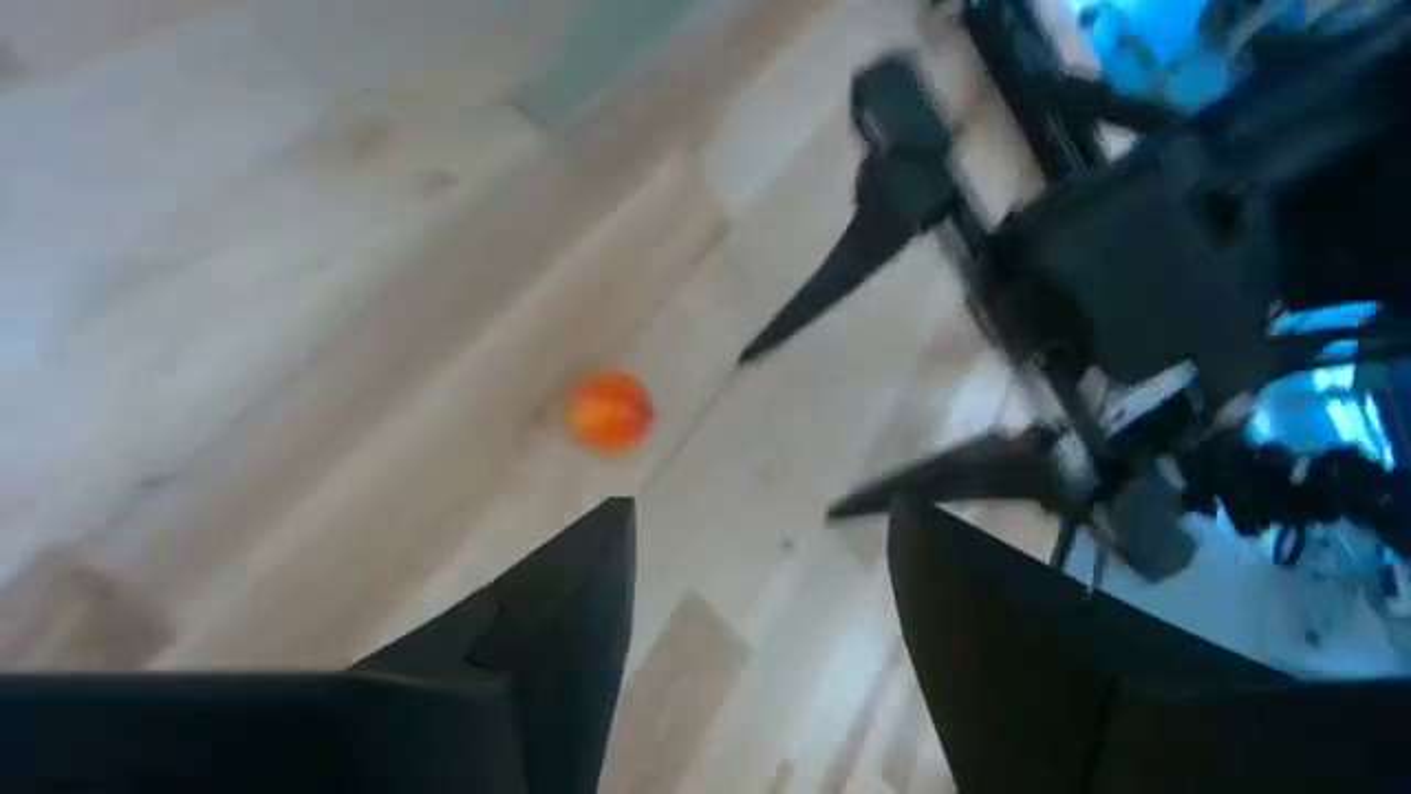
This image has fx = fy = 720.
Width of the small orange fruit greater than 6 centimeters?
no
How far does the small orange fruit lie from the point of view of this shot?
27.6 centimeters.
